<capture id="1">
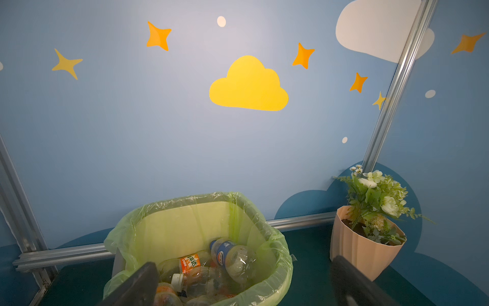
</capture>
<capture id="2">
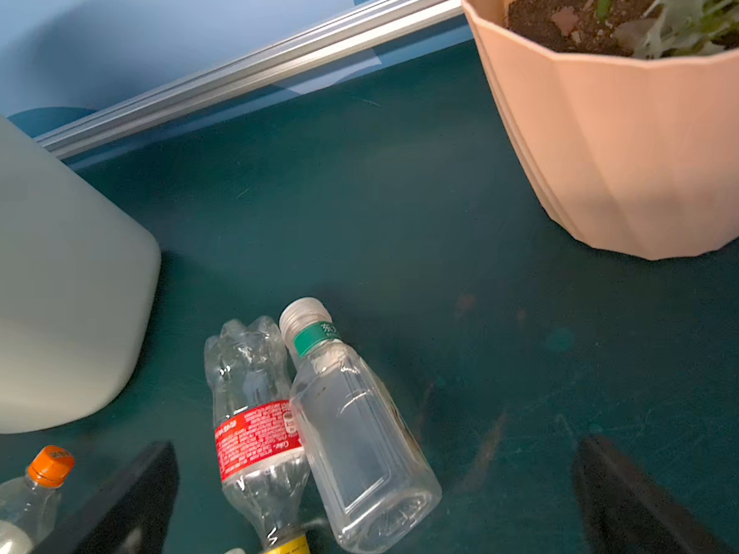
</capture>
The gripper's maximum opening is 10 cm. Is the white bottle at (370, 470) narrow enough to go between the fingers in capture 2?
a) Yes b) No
a)

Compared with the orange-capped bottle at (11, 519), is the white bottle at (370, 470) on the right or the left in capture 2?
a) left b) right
b)

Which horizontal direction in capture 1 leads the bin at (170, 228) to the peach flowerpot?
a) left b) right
b)

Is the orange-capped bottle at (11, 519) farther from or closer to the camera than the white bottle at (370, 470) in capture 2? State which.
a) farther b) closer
a)

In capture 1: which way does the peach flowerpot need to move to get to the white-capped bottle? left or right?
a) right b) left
b)

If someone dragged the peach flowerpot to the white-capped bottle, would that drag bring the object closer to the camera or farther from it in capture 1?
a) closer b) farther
a)

